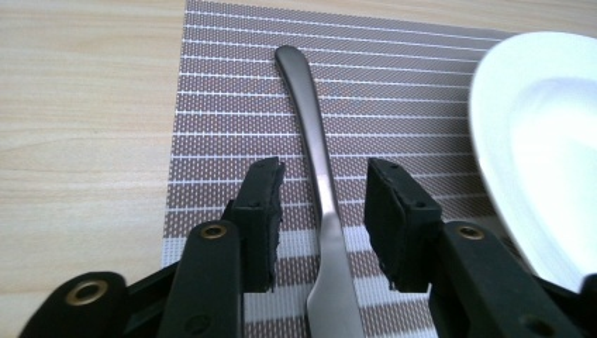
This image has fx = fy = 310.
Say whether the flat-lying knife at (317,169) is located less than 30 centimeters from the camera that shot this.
Yes
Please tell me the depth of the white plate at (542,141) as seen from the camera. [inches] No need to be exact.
Approximately 7 inches.
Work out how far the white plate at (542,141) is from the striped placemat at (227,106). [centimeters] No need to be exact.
roughly 18 centimeters
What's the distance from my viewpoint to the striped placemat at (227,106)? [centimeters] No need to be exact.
16 centimeters or so.
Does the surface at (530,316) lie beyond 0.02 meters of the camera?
Yes
